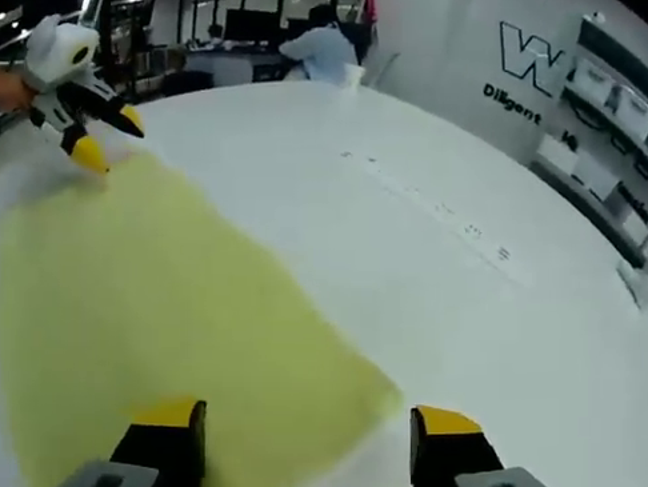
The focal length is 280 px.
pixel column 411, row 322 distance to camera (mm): 180
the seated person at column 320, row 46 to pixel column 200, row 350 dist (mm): 2086
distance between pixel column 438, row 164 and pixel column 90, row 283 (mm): 469
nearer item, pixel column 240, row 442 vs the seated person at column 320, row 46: pixel column 240, row 442
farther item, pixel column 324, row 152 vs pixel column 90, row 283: pixel column 324, row 152
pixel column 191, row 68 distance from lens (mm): 2117
